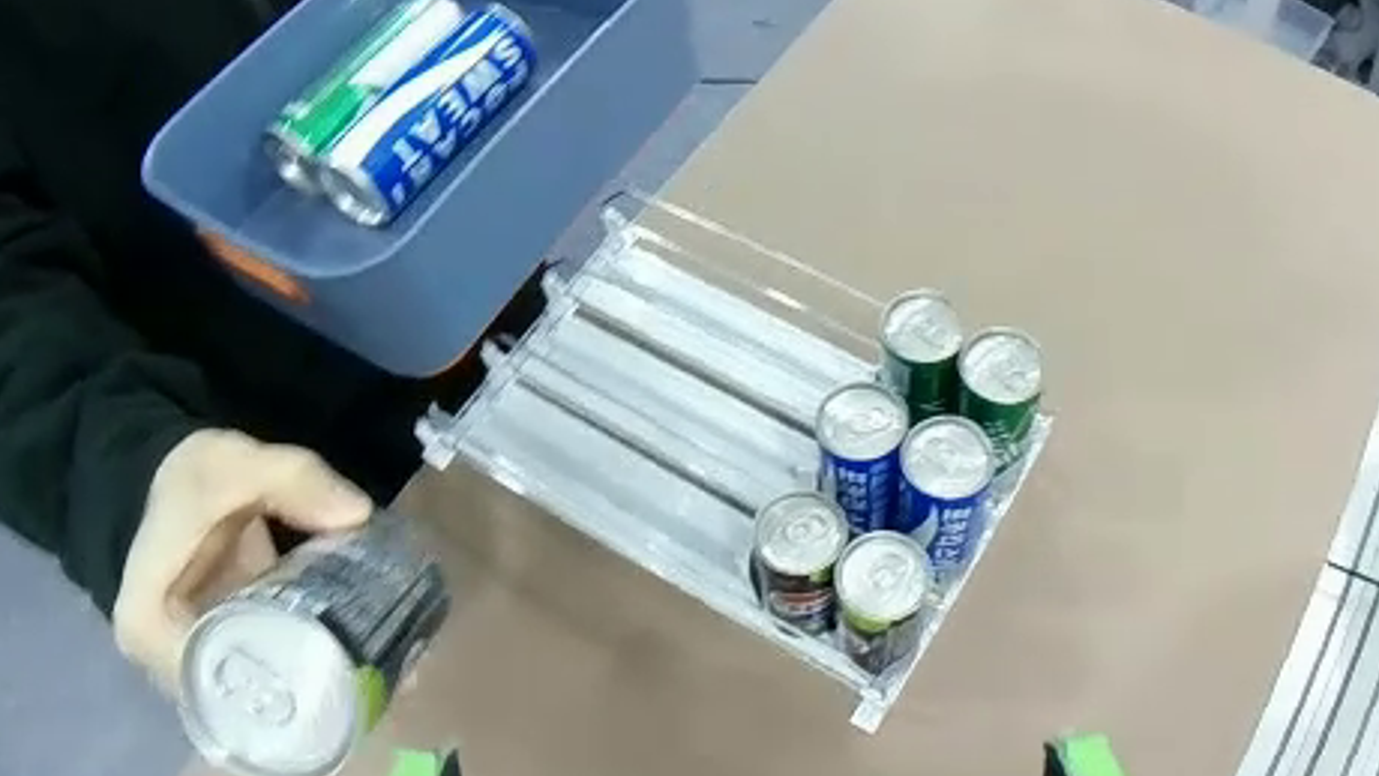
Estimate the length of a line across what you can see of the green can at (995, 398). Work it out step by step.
True size ≈ 4.5 cm
Opposite edges: (960, 398), (1038, 398)
Size in the image = 1038 − 960 = 78 px
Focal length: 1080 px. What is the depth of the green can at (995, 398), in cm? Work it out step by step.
Distance = focal length × true size / size in the image = 1080 × 4.5 / 78 = 62.3 cm
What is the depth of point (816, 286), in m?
0.818
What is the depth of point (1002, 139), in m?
0.881
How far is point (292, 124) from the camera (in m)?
0.528
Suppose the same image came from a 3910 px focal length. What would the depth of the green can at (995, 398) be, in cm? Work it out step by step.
Distance = focal length × true size / size in the image = 3910 × 4.5 / 78 = 225.6 cm
